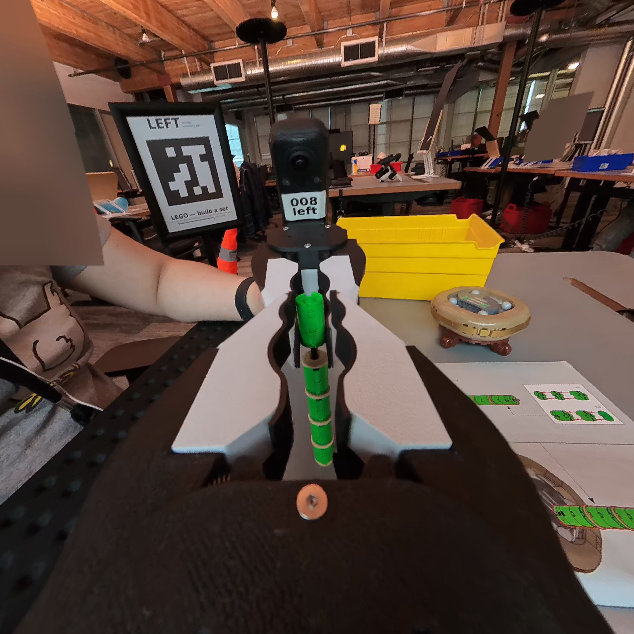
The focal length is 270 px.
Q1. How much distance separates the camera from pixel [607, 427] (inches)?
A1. 8.7 in

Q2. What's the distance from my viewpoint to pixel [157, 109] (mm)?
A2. 624 mm

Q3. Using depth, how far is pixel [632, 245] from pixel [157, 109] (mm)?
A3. 3427 mm

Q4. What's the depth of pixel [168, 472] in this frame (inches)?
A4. 2.3 in

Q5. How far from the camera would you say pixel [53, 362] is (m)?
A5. 0.272 m

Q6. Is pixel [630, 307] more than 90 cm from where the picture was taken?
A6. no

